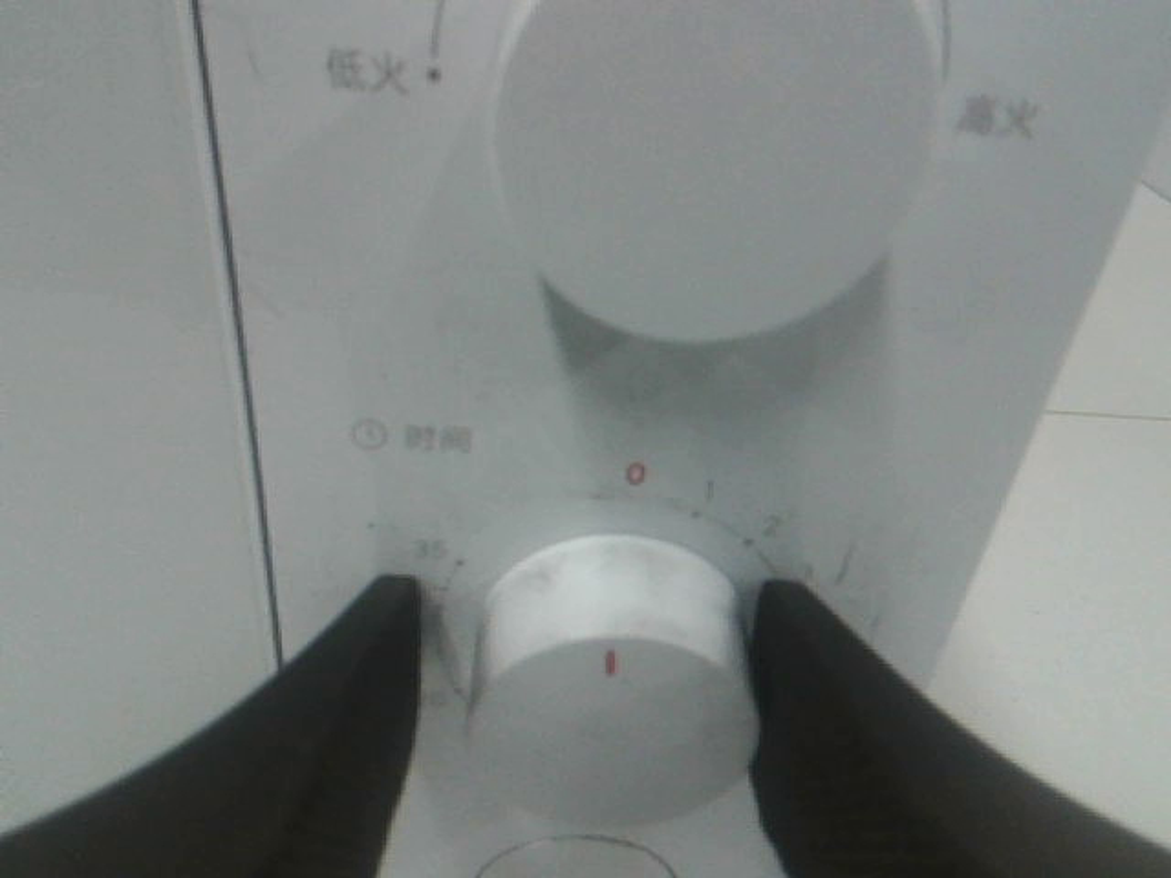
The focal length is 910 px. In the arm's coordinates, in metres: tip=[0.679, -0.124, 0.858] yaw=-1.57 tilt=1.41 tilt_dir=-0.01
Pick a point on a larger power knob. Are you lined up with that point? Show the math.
Larger power knob: pixel (714, 149)
Where the gripper would land if lowered vertically: (587, 642)
Offset right in the image: about 0.003 m
Offset up in the image: about -0.013 m (measured parallel to the ground, though from here the point appears above the landing spot)
Image right, in the arm's axes = (cos(yaw), sin(yaw)) = (cos(-1.57), sin(-1.57)) = (0.001, -1.000)
Image up, in the arm's axes = (-sin(yaw), cos(yaw)) = (1.000, 0.001)
Move = offset right * image right + offset up * image up = 0.003 * (0.001, -1.000) + (-0.013) * (1.000, 0.001) = (-0.013, -0.003) m
New position = tip + move = (0.679, -0.124) + (-0.013, -0.003) = (0.666, -0.127) m
Distance to move = sqrt((-0.013)^2 + (-0.003)^2) = 0.013 m
Lined up (within 0.02 m)? 0.013 < 0.02, so yes
